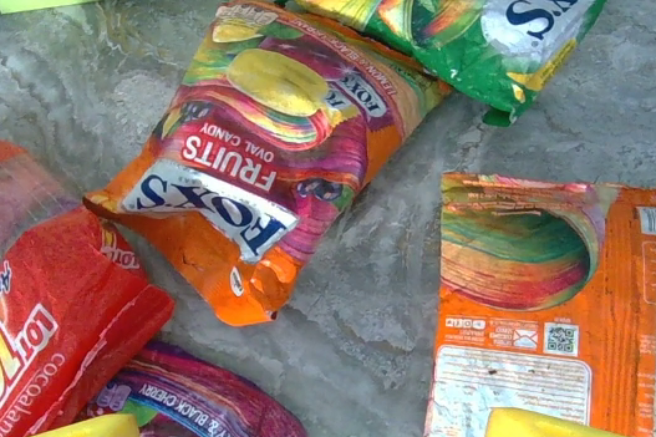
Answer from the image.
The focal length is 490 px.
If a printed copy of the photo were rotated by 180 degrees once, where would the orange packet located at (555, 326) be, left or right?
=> left
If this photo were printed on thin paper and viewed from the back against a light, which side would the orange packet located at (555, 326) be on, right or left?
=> left
